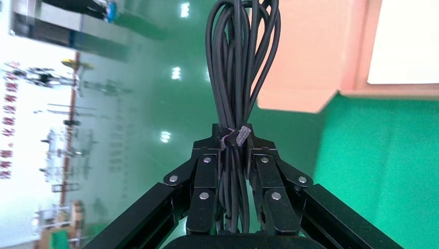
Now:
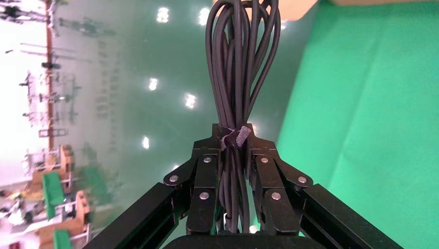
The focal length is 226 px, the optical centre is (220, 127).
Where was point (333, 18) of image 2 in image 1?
[346, 107]
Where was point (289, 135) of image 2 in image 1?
hidden
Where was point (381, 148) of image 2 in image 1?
[413, 232]
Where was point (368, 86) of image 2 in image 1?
[388, 170]
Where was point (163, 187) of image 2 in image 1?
on the gripper
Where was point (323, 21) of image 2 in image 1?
[337, 109]
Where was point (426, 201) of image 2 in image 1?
out of view
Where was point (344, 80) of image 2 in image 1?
[364, 162]
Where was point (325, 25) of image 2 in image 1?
[339, 112]
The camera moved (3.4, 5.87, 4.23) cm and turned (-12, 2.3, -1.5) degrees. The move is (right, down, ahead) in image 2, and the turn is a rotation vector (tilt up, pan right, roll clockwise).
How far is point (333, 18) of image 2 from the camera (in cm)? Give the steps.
In image 1: (346, 107)
Lens distortion: small
With the camera's turn undone = (346, 107) rotated by (12, -2.3, 1.5) degrees = (340, 62)
Disparity in y = 62 - 18 = 44 px
Pixels from centre = 62 - 127 = -65 px
Depth = (focal length * move down - pixels from centre * move ahead) / disparity = (226 * 5.87 - (-65) * 4.23) / 44 = (1326.62 - (-274.95)) / 44 = 1601.57 / 44 = 36.4 cm
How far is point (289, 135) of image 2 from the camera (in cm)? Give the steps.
In image 1: hidden, so can't triangulate
Estimated depth ~ 42.6 cm
